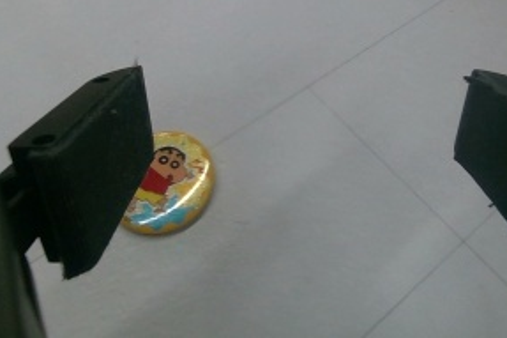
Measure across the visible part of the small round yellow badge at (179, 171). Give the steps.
Physical size ≈ 4.2 cm
Endpoints: (156, 234), (193, 136)
Size in the image = sqrt((193 - 156)^2 + (234 - 136)^2) = 105 px
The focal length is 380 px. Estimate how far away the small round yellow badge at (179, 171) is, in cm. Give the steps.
Distance = focal length * physical size / size in the image = 380 * 4.2 / 105 = 15.2 cm
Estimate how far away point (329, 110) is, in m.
0.176
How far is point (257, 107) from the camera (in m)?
0.178
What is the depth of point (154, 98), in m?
0.182
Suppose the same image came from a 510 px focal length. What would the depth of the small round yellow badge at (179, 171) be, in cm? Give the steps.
Distance = focal length * physical size / size in the image = 510 * 4.2 / 105 = 20.4 cm
